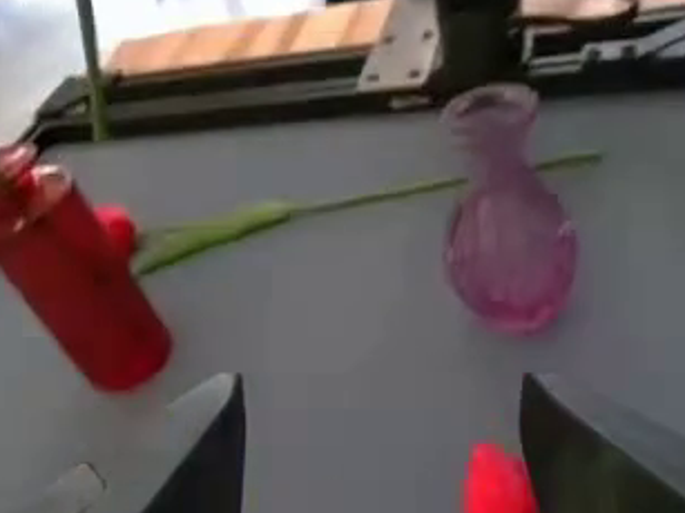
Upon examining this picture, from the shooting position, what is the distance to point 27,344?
42.3cm

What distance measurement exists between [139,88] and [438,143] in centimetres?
28.4

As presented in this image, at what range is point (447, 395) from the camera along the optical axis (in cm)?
32.5

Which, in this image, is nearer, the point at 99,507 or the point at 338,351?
the point at 99,507

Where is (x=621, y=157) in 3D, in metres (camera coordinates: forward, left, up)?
(0.413, -0.156, 0.056)

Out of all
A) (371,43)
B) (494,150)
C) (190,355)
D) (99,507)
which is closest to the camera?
(99,507)

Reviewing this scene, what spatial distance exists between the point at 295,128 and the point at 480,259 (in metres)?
0.249

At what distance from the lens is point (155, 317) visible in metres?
0.381

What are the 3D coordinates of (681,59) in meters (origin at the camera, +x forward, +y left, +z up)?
(0.438, -0.200, 0.117)

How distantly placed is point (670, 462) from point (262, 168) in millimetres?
442

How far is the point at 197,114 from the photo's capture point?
555 mm

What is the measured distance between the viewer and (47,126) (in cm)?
60.3

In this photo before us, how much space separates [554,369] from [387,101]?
0.247 meters

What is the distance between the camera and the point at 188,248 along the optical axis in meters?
0.447

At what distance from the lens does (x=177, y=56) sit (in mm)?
667

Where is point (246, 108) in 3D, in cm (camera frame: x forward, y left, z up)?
(54.2, 7.2, 11.0)

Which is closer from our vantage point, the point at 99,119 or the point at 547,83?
the point at 547,83

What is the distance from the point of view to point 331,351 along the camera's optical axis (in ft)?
1.186

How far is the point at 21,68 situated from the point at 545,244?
3215 mm

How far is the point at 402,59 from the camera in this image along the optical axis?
0.514 metres

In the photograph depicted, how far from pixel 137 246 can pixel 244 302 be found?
0.348ft

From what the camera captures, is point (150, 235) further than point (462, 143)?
Yes

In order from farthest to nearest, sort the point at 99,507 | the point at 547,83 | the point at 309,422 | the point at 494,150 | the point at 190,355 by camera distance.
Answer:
the point at 547,83
the point at 190,355
the point at 309,422
the point at 494,150
the point at 99,507
